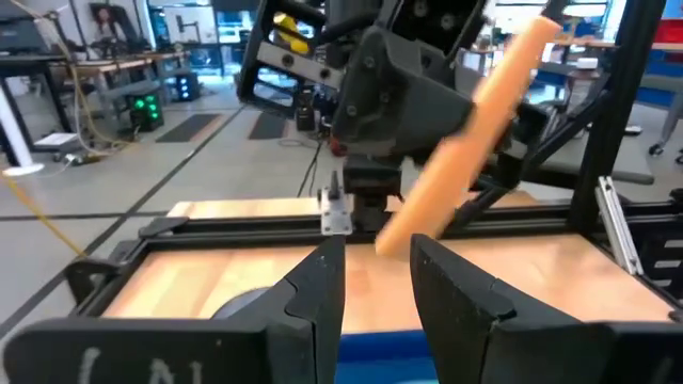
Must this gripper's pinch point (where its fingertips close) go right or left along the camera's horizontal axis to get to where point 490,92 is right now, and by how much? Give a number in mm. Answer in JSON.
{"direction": "right", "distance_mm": 41}

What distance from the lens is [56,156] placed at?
366.1 cm

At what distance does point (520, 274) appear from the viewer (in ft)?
1.603

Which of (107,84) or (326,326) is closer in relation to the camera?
(326,326)

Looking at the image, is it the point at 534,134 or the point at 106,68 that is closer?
the point at 534,134

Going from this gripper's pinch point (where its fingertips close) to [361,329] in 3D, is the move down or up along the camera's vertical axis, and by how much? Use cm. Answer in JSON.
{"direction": "down", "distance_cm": 13.9}

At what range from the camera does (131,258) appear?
1.682 ft

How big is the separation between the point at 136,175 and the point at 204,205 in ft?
10.036

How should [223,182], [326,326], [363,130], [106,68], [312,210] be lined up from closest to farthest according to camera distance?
[326,326] → [363,130] → [312,210] → [223,182] → [106,68]

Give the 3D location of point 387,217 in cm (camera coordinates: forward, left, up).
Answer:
(57.9, -7.3, -3.6)

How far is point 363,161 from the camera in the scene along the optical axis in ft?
1.731

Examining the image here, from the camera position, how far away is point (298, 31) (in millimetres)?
180

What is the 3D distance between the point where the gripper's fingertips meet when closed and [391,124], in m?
0.069

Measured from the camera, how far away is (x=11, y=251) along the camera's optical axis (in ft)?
7.128

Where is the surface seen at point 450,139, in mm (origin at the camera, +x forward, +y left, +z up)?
(131, -41, 21)

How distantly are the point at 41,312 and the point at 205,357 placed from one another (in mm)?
2303

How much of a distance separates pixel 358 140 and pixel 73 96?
5.063 m

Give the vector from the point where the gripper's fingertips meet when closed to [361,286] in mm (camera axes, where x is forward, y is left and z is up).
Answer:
(366, -13, -106)

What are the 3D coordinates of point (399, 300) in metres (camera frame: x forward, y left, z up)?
(0.450, -0.072, -0.137)

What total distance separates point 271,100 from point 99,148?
4.692m

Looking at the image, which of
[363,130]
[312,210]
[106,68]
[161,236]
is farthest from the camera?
[106,68]

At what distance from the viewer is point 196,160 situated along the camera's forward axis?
3566mm

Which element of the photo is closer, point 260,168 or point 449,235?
point 449,235

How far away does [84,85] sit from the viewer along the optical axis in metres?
4.105

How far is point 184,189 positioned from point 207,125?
7.065ft

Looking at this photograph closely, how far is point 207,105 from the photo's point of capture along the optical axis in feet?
19.064

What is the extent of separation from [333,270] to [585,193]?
0.624 meters
